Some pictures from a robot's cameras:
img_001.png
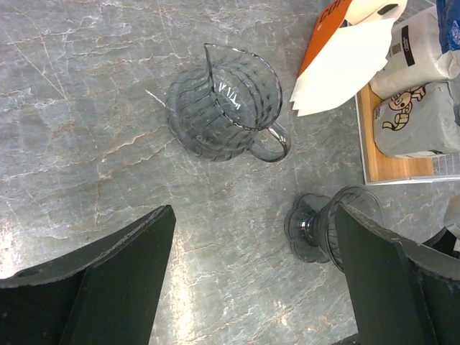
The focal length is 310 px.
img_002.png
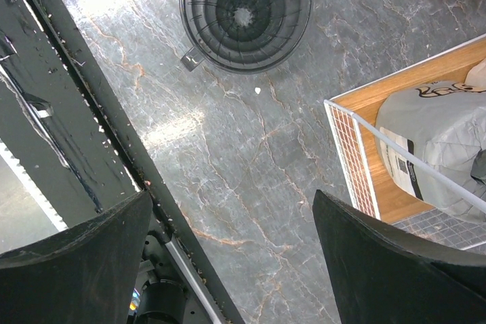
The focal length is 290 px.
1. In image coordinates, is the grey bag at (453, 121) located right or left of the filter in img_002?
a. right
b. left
a
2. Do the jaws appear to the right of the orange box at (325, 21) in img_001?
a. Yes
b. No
b
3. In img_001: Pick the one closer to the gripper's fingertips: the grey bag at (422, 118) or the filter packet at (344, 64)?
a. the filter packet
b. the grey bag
a
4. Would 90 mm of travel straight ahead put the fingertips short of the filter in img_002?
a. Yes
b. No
a
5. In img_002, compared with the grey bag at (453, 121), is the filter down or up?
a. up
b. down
a
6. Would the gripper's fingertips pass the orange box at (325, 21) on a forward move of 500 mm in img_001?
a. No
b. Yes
b
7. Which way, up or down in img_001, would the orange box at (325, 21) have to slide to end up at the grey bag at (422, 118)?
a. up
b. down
b
